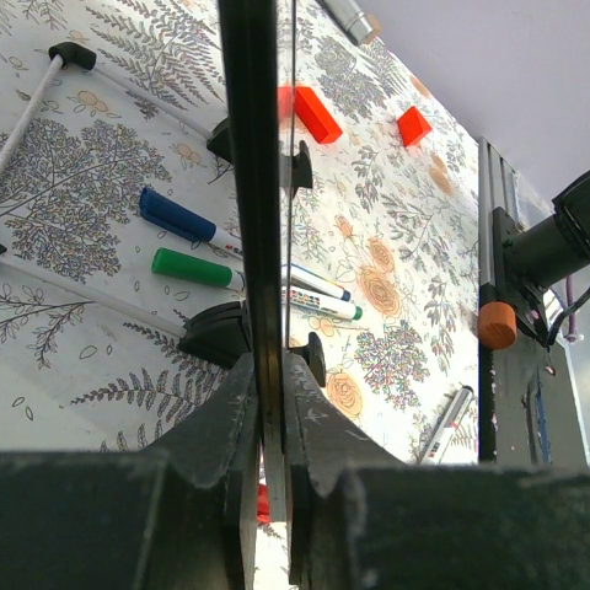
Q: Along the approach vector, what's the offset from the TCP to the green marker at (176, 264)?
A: 9.5 centimetres or so.
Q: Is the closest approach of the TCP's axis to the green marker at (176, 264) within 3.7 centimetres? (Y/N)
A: N
